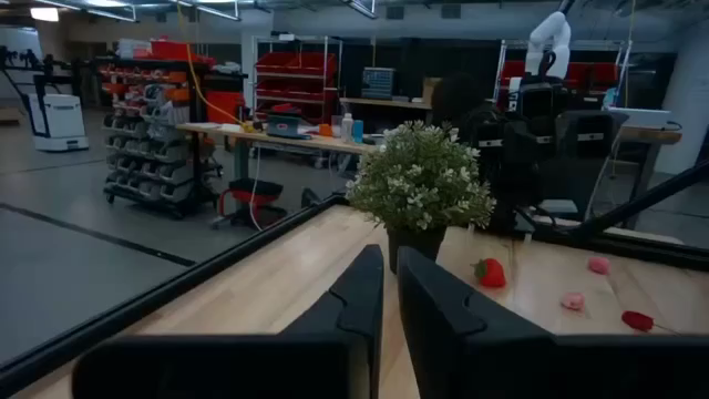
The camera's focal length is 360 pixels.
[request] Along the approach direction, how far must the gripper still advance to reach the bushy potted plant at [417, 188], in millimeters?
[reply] about 364 millimeters
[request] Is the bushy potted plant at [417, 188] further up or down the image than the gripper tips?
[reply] up
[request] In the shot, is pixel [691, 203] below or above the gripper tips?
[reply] above
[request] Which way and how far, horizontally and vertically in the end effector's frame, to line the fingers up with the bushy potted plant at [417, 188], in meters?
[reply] right: 0.07 meters; down: 0.09 meters
